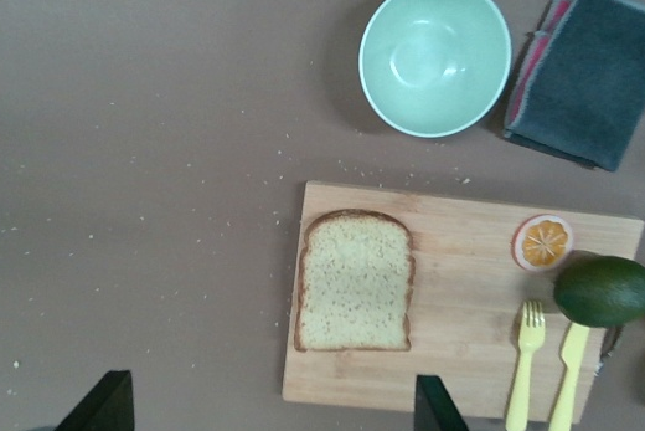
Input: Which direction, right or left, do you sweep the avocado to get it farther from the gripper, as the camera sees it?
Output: right
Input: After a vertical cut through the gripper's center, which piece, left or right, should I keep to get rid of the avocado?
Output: left
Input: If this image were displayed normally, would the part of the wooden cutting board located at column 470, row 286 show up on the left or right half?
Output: right
